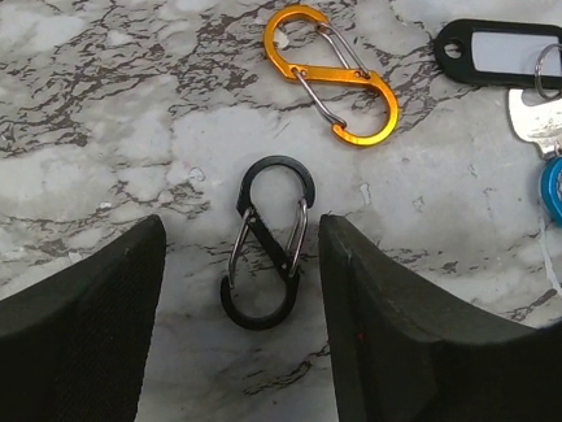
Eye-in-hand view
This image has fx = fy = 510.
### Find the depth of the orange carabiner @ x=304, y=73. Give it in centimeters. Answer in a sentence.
From the lens, the orange carabiner @ x=304, y=73 is about 15.6 cm away.

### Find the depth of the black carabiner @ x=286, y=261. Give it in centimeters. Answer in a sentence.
From the lens, the black carabiner @ x=286, y=261 is about 15.3 cm away.

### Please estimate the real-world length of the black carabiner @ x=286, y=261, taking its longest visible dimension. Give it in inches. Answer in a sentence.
The overall length of the black carabiner @ x=286, y=261 works out to 2.0 in.

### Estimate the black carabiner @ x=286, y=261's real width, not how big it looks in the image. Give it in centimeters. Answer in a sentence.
The span of the black carabiner @ x=286, y=261 from edge to edge is 1.9 cm.

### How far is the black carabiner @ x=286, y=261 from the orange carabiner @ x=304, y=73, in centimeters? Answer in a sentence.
The Euclidean distance from the black carabiner @ x=286, y=261 to the orange carabiner @ x=304, y=73 measures 5.7 cm.

